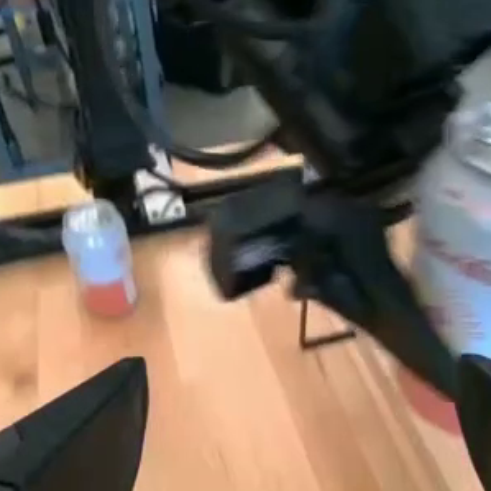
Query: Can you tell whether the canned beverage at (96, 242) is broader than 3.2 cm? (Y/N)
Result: Y
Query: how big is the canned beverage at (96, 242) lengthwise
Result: 12.9 cm
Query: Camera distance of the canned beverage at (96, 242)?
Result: 53.4 cm
